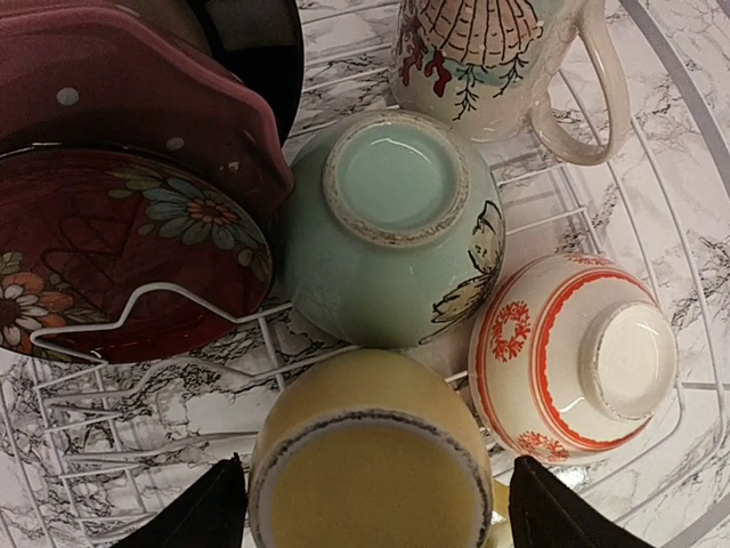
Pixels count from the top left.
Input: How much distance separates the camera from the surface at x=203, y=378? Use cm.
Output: It's 20.4 cm away.
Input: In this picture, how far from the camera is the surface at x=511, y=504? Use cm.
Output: Estimated at 9.1 cm.
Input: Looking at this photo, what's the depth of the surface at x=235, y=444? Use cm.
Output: It's roughly 19.9 cm from the lens.
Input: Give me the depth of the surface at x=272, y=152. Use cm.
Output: 11.9 cm, roughly.
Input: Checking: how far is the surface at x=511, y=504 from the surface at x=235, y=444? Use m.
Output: That's roughly 0.163 m.
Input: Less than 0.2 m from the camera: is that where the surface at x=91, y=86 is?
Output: yes
